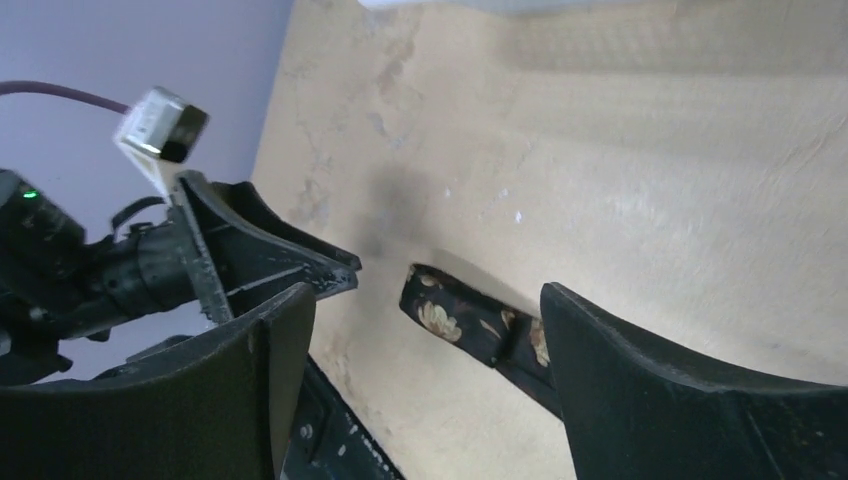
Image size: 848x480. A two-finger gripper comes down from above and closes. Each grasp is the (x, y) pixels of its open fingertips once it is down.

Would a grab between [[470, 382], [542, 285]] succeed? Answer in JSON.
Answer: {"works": true}

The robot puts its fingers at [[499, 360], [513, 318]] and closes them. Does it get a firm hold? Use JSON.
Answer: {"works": false, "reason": "too_narrow"}

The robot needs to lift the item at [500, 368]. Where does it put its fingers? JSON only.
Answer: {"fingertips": [[452, 365], [507, 264]]}

